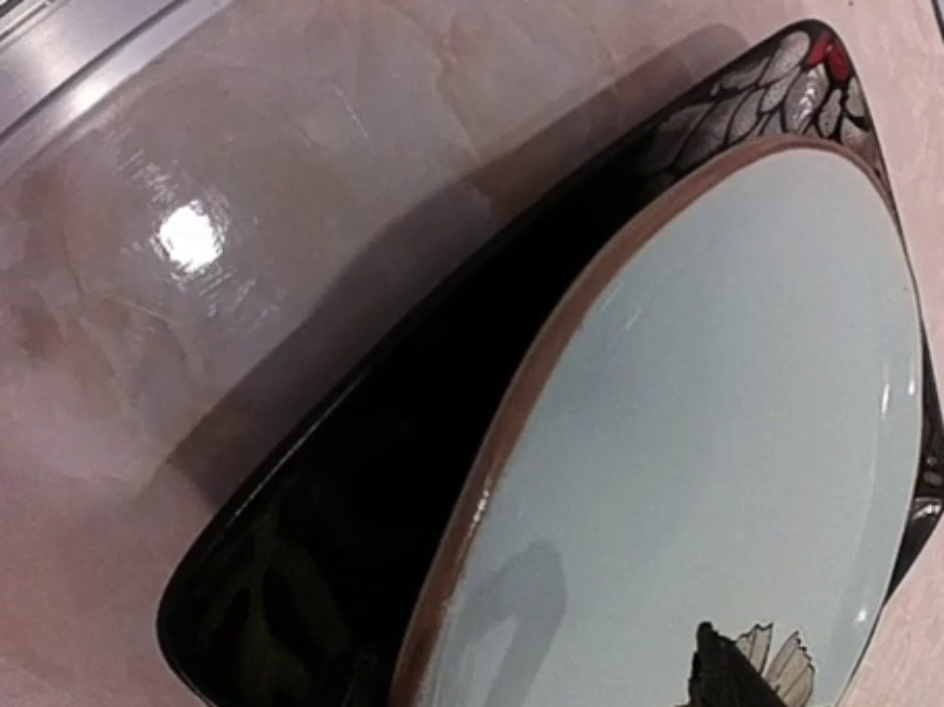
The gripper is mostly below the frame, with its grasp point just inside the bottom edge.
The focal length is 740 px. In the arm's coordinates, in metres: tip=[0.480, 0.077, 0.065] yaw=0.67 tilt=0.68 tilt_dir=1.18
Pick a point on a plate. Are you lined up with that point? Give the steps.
Plate: pixel (701, 448)
Where the gripper would land if lowered straight down: (425, 579)
Offset right in the image ~ 0.066 m
Offset up in the image ~ 0.012 m
Image right, in the arm's axes = (cos(yaw), sin(yaw)) = (cos(0.67), sin(0.67)) = (0.784, 0.621)
Image up, in the arm's axes = (-sin(yaw), cos(yaw)) = (-0.621, 0.784)
Move = offset right * image right + offset up * image up = 0.066 * (0.784, 0.621) + 0.012 * (-0.621, 0.784) = (0.044, 0.050) m
Target = tip + move = (0.480, 0.077) + (0.044, 0.050) = (0.524, 0.127) m
Length of the move = sqrt(0.044**2 + 0.050**2) = 0.067 m
Lined up (within 0.02 m)? 0.067 >= 0.02, so no
